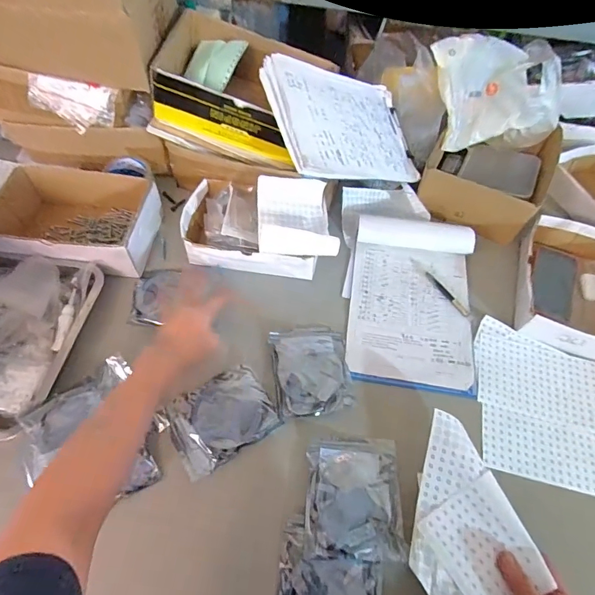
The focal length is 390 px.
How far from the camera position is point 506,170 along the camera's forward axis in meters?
0.904

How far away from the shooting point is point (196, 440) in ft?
1.815

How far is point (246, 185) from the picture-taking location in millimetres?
750

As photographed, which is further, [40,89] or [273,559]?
[40,89]

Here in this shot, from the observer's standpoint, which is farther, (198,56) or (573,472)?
(198,56)

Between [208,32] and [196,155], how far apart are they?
0.259 metres

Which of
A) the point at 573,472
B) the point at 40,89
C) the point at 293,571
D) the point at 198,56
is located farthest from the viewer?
the point at 198,56

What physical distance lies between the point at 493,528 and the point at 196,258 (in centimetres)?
59.9

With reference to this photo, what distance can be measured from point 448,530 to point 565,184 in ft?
2.427

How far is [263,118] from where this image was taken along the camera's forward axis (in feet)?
2.259

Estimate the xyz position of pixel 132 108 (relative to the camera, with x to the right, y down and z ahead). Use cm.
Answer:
(-30.3, -34.8, 72.0)

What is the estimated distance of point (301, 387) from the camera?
0.596m

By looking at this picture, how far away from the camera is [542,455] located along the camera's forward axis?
1.893 feet

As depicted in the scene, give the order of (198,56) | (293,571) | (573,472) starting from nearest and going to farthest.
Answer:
(293,571) < (573,472) < (198,56)

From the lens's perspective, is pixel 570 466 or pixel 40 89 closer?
pixel 570 466

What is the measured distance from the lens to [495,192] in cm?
75.3

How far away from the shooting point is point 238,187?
754mm

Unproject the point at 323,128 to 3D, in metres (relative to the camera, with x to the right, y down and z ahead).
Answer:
(0.045, -0.293, 0.680)

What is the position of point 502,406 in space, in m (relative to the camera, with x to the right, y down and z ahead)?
(0.320, 0.171, 0.612)

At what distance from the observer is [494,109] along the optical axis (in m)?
0.851

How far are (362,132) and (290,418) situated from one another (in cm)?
53.2

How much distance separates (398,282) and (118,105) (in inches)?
23.36

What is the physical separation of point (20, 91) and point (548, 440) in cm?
107.3
